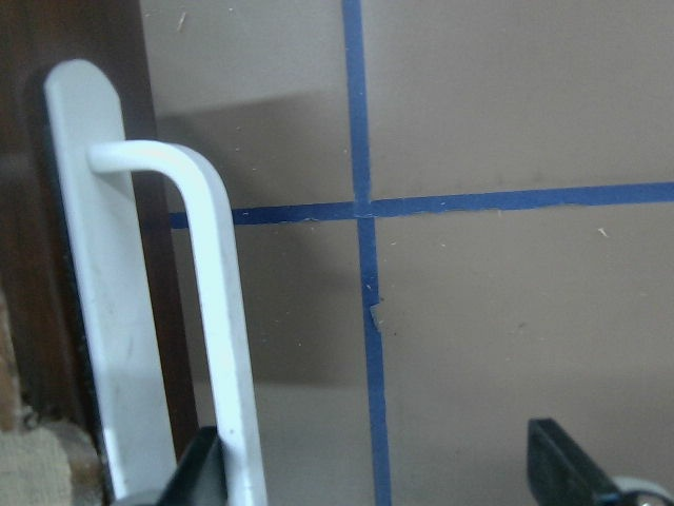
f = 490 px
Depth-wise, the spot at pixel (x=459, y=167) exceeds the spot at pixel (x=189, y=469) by 14.3cm.
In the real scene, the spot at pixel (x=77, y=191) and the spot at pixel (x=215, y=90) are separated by 16.2cm, point to point.
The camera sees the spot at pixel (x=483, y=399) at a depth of 27.7cm.
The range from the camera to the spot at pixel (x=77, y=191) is 13.3cm.
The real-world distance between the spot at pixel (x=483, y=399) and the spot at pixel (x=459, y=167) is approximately 13.1cm.
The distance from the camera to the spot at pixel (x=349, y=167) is 27.1cm.
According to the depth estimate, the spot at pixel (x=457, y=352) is 27.6cm from the camera.
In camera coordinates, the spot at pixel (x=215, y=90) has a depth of 27.7cm.
